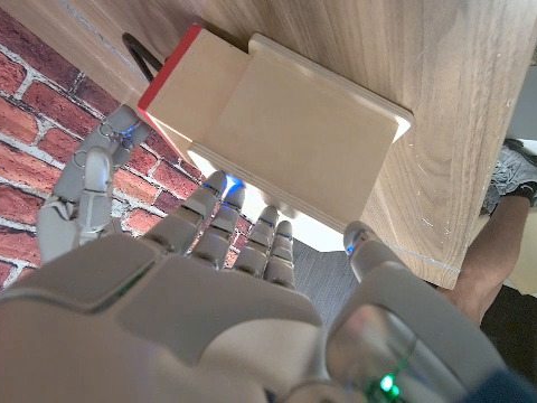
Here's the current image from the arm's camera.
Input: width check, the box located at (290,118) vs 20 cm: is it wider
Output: no
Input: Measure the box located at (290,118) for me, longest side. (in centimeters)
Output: approximately 19.6 cm
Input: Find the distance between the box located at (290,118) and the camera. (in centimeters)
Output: approximately 19.9 cm
